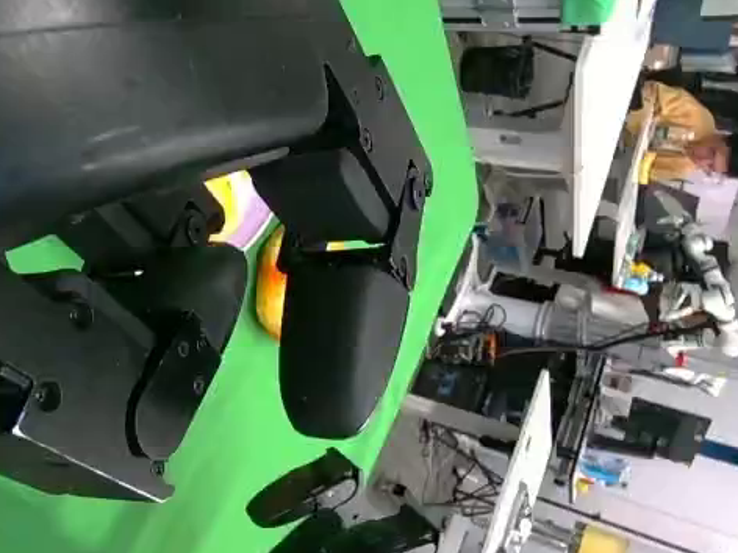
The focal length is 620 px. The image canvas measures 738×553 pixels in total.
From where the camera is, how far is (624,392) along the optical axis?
122.64 inches

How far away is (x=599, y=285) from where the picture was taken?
298.6cm

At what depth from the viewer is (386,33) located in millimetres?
545

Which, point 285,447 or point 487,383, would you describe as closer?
point 285,447

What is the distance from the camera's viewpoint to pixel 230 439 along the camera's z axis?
0.44 m

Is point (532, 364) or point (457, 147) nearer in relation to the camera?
point (457, 147)

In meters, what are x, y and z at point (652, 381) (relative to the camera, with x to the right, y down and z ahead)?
(1.453, 0.546, 3.199)

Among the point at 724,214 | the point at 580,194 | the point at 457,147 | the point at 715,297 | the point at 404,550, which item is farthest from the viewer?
the point at 724,214

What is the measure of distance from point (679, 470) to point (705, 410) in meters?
0.39

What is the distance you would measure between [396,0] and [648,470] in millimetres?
3364

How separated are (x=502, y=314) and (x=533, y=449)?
129.3 centimetres

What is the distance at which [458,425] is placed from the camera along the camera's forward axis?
1.89m

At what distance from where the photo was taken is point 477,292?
3001mm

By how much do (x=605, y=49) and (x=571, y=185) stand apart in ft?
0.85

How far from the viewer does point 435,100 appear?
0.66 m

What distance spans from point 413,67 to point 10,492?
0.49 metres

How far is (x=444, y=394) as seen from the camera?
2762mm

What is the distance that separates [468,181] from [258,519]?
0.59 m

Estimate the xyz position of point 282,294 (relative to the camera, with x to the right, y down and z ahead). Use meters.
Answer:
(-0.060, 0.013, 0.424)

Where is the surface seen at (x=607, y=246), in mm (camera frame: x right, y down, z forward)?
(1135, -144, 2998)

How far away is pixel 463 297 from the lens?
2.94 meters

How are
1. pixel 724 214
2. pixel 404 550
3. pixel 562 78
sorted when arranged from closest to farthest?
1. pixel 404 550
2. pixel 562 78
3. pixel 724 214

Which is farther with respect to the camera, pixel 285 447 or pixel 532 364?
pixel 532 364
